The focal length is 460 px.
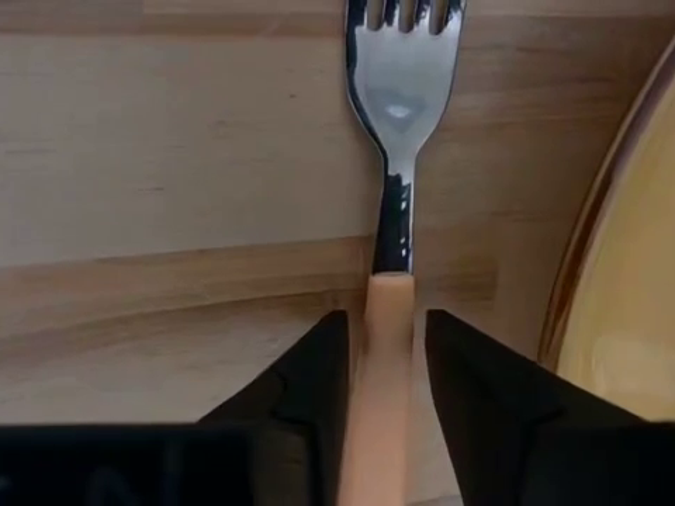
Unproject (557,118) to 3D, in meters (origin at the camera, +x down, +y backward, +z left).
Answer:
(-0.030, -0.100, -0.049)

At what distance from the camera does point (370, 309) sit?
0.338 ft

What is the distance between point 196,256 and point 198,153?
2.2cm

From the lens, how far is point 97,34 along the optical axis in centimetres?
7.9

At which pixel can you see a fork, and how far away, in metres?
[391,167], 0.093 metres

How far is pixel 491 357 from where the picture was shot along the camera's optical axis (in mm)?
79

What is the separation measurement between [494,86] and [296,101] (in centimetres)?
4.1

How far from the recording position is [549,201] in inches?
4.25

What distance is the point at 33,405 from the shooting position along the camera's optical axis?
0.10 m

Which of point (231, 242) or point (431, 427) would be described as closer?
point (231, 242)

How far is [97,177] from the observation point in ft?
0.29

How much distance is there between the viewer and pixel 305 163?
94 mm

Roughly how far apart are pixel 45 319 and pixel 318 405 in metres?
0.07

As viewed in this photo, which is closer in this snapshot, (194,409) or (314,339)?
(314,339)

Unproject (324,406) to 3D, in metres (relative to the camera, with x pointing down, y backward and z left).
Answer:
(0.022, -0.064, 0.002)

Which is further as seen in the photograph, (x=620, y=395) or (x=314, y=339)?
(x=620, y=395)

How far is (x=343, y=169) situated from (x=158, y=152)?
0.04 metres

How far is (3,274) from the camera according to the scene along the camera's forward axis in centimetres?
9.1
